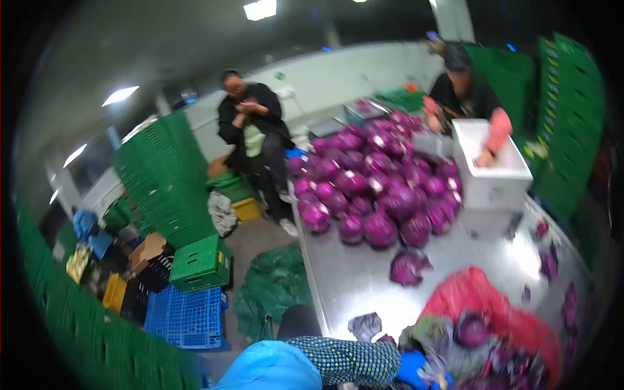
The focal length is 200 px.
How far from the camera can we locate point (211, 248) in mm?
1585

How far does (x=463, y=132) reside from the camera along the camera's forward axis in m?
0.784

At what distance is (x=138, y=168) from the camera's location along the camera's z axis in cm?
109.7

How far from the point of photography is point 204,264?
1411 millimetres

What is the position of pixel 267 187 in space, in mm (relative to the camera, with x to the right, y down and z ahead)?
(-494, -47, 1832)

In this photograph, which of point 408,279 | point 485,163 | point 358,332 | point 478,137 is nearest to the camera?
point 358,332

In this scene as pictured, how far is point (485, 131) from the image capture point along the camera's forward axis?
76.7cm

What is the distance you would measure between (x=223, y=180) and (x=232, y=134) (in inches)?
29.09

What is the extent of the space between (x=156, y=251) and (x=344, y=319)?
194.1 centimetres

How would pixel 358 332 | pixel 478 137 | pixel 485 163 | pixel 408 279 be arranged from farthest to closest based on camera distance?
1. pixel 478 137
2. pixel 485 163
3. pixel 408 279
4. pixel 358 332

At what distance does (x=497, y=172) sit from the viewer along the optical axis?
1.948 ft

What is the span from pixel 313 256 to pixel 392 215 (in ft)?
1.124

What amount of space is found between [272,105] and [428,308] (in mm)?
1642

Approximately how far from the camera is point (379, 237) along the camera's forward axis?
66.1 centimetres

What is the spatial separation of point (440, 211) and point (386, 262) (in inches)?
11.03

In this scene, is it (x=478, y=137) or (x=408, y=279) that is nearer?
(x=408, y=279)

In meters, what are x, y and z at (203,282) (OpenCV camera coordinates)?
(-1.031, 0.792, 1.425)

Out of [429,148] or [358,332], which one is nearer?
[358,332]

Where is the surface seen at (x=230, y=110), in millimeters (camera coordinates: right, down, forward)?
(-691, -638, 1342)

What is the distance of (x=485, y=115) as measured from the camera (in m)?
0.785

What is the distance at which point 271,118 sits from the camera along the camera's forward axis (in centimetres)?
149.4

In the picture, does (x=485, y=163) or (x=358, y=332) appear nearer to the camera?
(x=358, y=332)

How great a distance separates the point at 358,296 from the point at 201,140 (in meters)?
5.715
